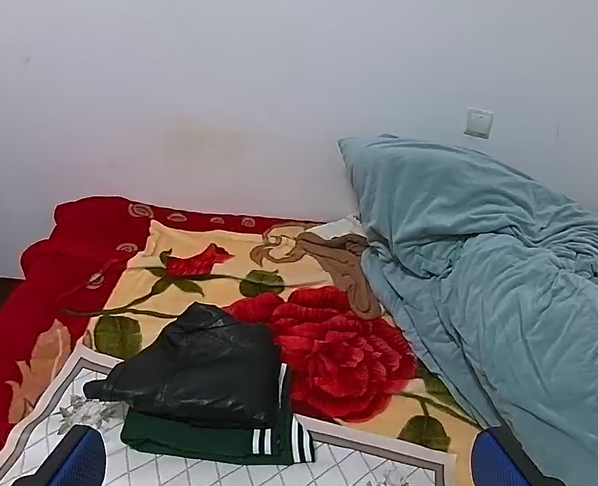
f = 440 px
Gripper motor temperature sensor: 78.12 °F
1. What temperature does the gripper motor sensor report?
78.12 °F
2. Is the crumpled blue duvet at [528, 304] or is pixel [31, 35] the farther one from the camera? Return JSON.
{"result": "pixel [31, 35]"}
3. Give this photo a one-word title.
Bedding
4. Next, the distance between pixel [416, 282] and the crumpled blue duvet at [528, 304]. [cm] Return JSON.
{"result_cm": 30.3}
5. What's the distance from my viewpoint to pixel [288, 74]? [cm] Return JSON.
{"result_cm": 125.1}
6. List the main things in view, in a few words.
Folded dark clothes, floral blanket, blue-green bedding, brown cloth, wall switch
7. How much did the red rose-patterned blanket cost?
Can't tell from the photo
8. Tell me the distance from the viewpoint to pixel [328, 56]. [cm] Return JSON.
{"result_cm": 121.1}
